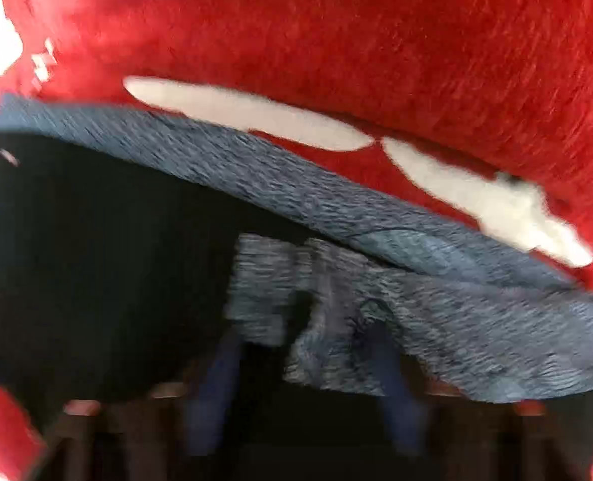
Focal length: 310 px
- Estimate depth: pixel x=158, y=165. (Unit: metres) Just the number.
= 0.138
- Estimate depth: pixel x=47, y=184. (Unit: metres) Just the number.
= 0.137
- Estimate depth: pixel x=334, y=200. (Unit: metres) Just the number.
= 0.128
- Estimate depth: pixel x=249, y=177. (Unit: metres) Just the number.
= 0.133
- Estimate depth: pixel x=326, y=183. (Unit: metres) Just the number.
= 0.129
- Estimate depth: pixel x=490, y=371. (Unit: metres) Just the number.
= 0.108
